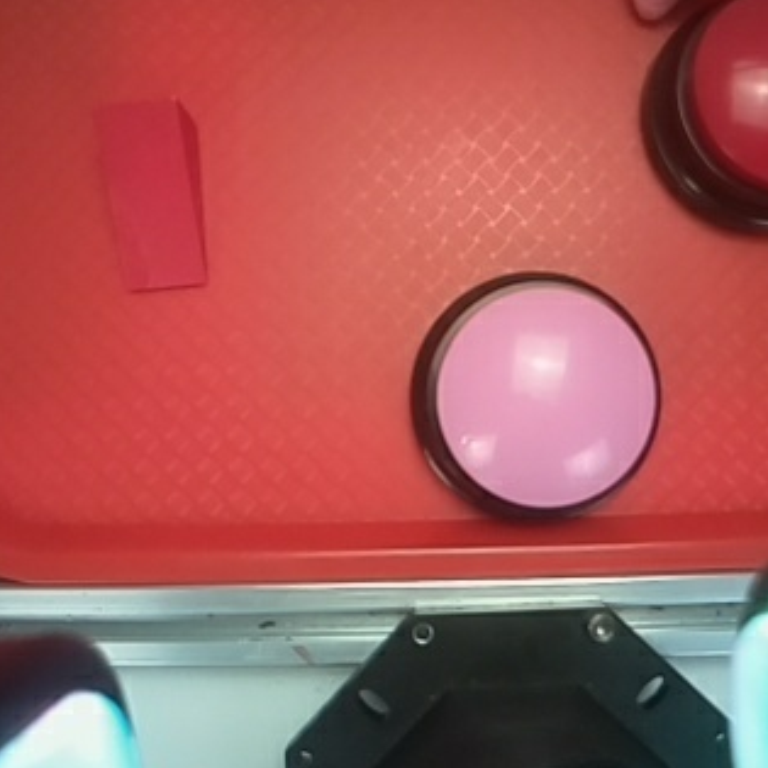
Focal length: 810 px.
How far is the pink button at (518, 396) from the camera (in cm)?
26.0
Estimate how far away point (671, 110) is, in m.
0.27
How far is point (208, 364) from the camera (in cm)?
28.5
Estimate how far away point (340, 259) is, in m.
0.29
